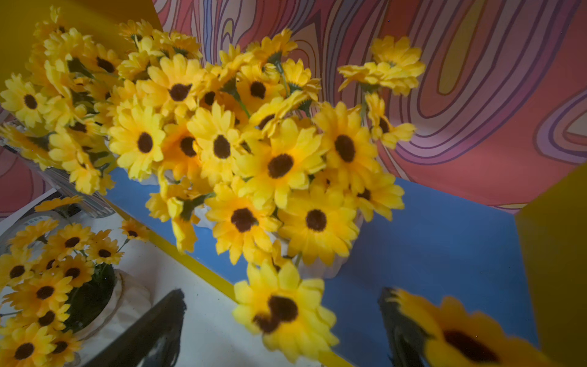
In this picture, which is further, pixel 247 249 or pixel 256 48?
pixel 256 48

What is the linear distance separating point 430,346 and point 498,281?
0.211 metres

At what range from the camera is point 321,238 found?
0.100 meters

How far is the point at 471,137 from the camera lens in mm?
371

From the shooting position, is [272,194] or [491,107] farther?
[491,107]

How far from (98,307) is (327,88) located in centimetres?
50.0

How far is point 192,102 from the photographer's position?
11.6 cm

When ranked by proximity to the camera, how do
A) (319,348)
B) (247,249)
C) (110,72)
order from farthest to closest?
(110,72), (247,249), (319,348)

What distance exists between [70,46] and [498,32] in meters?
0.482

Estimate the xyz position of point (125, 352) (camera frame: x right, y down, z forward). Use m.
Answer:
(-0.048, 0.048, 0.063)

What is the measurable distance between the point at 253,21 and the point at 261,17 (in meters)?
0.022

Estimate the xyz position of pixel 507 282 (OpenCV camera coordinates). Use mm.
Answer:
(211, 87, 193)

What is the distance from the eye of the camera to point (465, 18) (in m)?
0.290

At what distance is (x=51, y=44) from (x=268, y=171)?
0.775 ft

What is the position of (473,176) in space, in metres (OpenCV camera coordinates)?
(0.376, -0.012, 0.406)

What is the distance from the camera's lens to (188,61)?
0.122 m

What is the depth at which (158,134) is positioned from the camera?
0.376 ft

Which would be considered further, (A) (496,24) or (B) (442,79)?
(B) (442,79)

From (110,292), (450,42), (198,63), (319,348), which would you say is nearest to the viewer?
(319,348)

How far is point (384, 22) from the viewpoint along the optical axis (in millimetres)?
334

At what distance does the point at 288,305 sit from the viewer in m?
0.078

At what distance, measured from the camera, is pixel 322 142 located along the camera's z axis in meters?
0.087

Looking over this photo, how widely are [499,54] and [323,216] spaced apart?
39.9 centimetres
